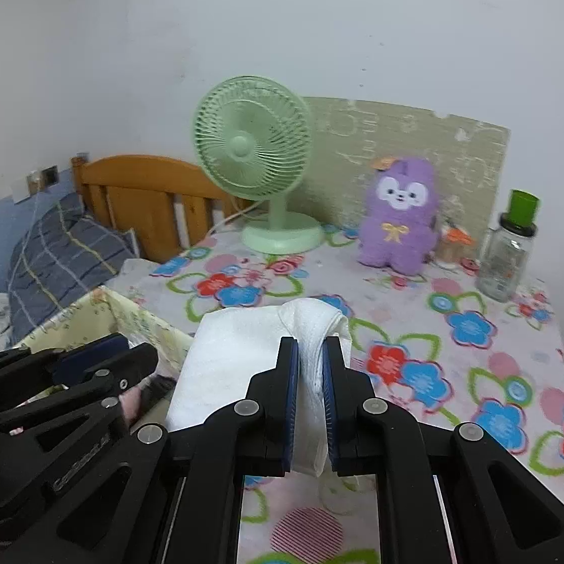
**Is the purple plush toy at (x=398, y=236) less than 7 centimetres in width? Yes or no?**
no

**Which way, left or right, should the limp white cloth at (x=236, y=345) be dragged across the image to reach the purple plush toy at (x=398, y=236)?**
right

**Across the image, toward the mint green fan at (x=253, y=141), which way does the purple plush toy at (x=398, y=236) need to go? Left or right?**
left

